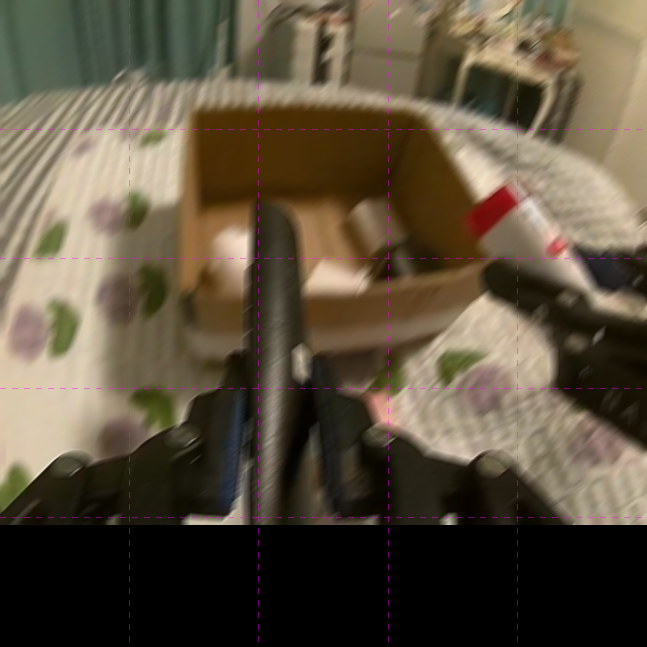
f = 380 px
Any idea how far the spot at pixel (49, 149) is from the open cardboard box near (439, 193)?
~41.0 centimetres
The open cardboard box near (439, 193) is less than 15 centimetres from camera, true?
no
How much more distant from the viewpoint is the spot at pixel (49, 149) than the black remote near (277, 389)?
~22.6 centimetres
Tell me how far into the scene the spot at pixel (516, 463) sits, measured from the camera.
~22.9 centimetres
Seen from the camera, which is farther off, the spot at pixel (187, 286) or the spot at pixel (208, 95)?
the spot at pixel (208, 95)
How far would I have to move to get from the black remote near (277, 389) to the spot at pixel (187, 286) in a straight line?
~11.2 centimetres
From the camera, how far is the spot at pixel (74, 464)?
~5.8 centimetres
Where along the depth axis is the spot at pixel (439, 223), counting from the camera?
~32.9 centimetres
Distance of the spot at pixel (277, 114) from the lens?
~30.9 centimetres
